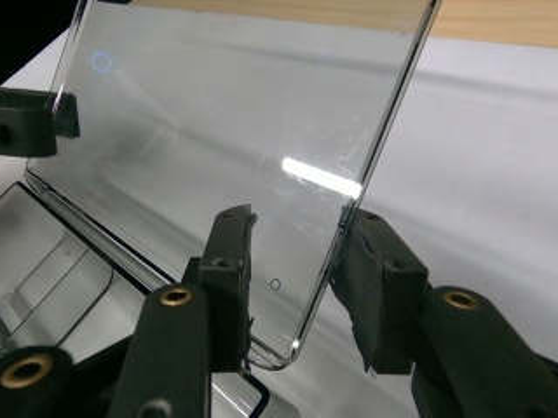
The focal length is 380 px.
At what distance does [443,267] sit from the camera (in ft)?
0.470

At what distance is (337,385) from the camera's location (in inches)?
5.17

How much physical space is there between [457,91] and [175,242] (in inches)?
6.22

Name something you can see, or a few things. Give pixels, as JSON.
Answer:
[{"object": "lid", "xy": [238, 131]}]

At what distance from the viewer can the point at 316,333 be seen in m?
0.144

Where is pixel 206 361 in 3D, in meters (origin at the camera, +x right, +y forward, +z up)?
(-0.010, 0.053, -0.021)

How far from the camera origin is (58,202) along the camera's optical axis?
0.169 metres

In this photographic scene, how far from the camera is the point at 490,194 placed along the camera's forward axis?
0.505ft

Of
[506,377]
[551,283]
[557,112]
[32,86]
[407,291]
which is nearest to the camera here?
[506,377]

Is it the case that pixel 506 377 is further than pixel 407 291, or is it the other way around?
pixel 407 291

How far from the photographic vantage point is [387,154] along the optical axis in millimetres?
182

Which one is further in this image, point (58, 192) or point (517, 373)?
point (58, 192)

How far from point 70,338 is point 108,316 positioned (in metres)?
0.022

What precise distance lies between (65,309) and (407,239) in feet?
0.553

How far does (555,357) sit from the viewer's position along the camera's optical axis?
11.8 centimetres

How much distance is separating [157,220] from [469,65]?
0.179 m

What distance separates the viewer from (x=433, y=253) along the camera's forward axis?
148 millimetres

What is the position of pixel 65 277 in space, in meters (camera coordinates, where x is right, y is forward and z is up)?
(-0.118, 0.201, -0.038)
